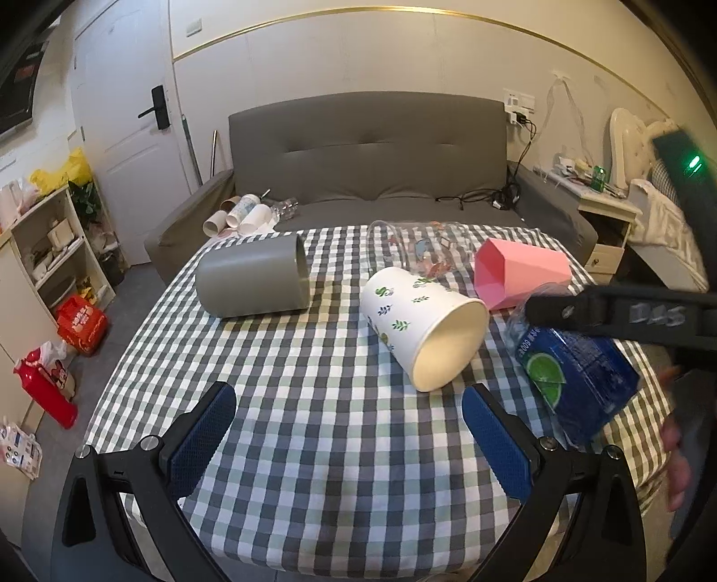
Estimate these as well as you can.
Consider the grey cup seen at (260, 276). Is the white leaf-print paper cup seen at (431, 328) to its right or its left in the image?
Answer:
Right.
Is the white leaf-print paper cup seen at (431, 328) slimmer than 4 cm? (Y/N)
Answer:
N.
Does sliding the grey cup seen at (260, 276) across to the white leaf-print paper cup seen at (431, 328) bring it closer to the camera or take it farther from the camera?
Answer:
Closer.
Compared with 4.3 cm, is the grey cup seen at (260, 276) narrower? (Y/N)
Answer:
N.
